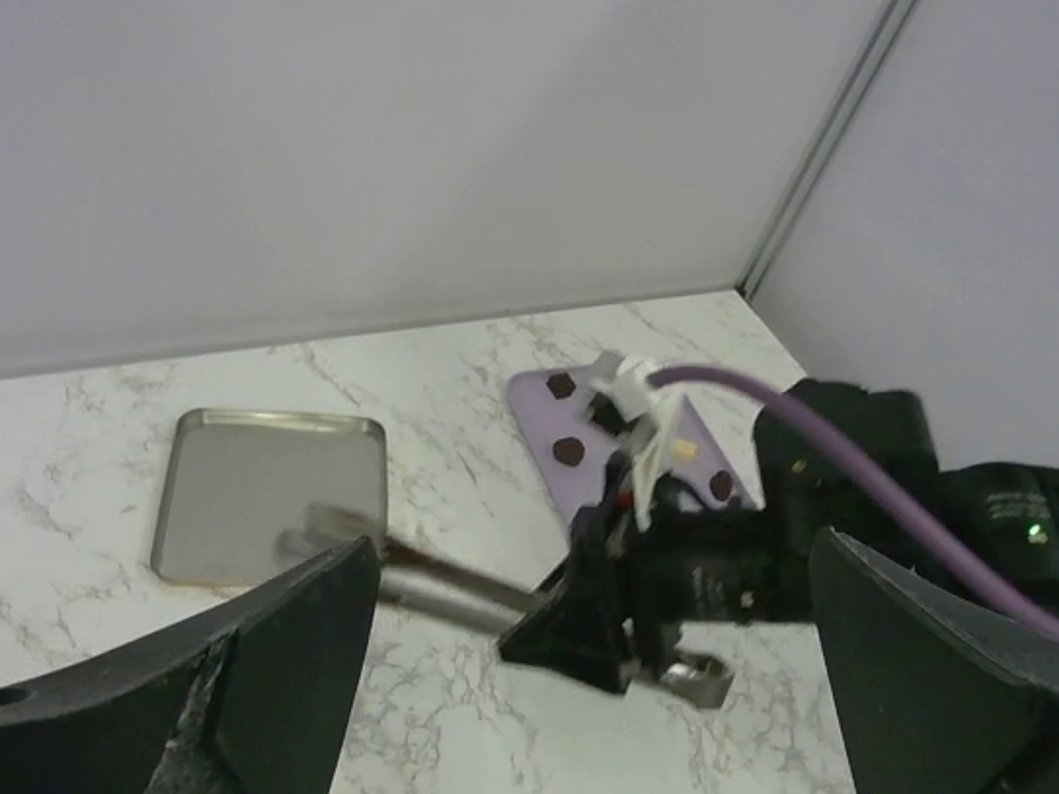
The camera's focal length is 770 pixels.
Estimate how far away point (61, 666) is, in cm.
54.4
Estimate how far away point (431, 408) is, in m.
0.804
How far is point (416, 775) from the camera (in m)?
0.568
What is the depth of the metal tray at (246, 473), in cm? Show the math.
Real span ~ 18.7 cm
Opposite edges: (161, 495), (385, 506)
Apparent span = sqrt((385 - 161)**2 + (506 - 495)**2) = 224 px
Distance from the camera = focal length * real span / apparent span = 770 * 18.7 / 224 = 64.3 cm
